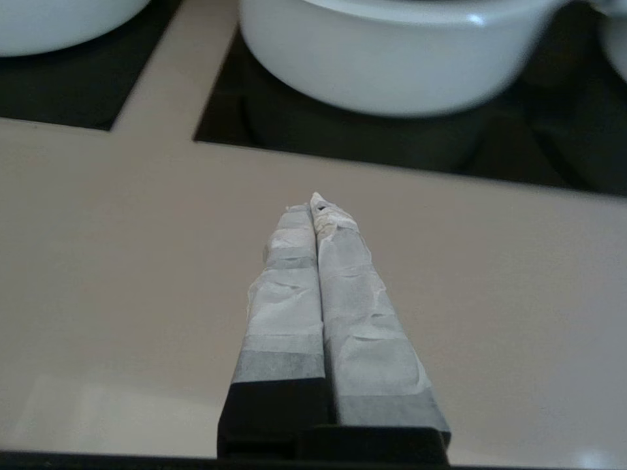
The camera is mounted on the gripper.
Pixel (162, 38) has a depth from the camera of 45.3cm.
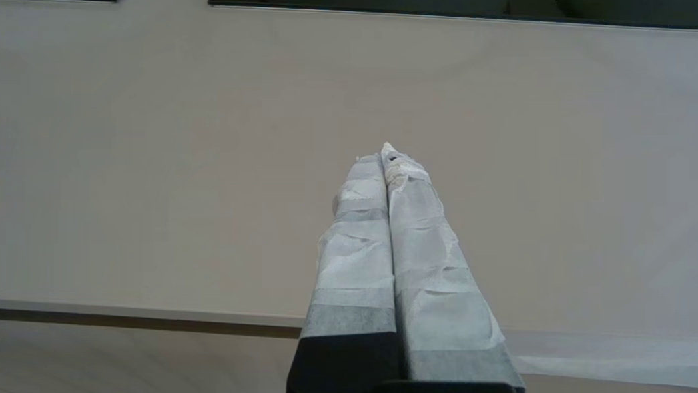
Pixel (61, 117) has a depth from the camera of 29.8cm.
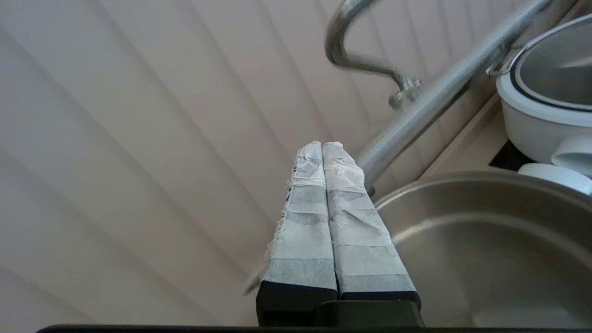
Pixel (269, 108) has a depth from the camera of 39.2cm.
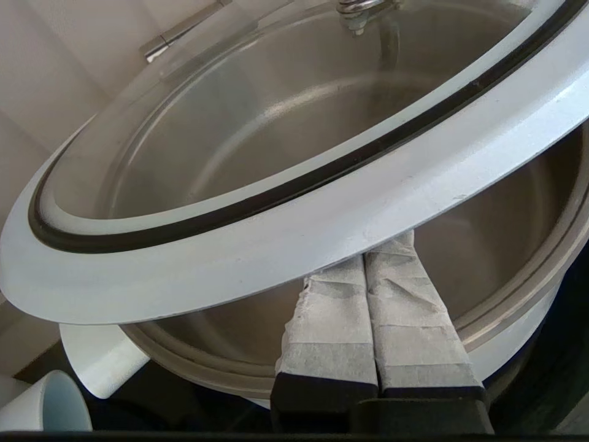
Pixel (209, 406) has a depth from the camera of 29.5cm.
